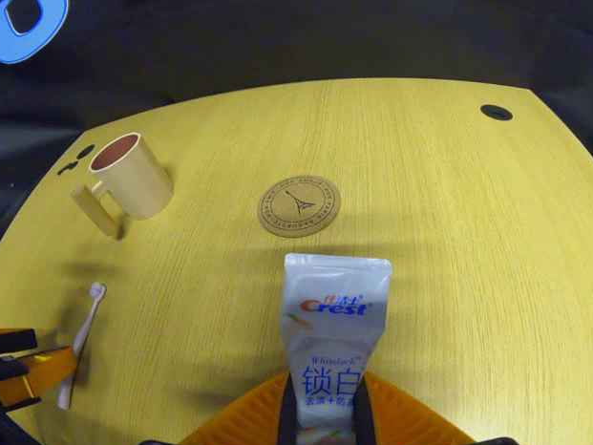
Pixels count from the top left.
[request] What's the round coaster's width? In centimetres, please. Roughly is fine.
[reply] Roughly 9 cm
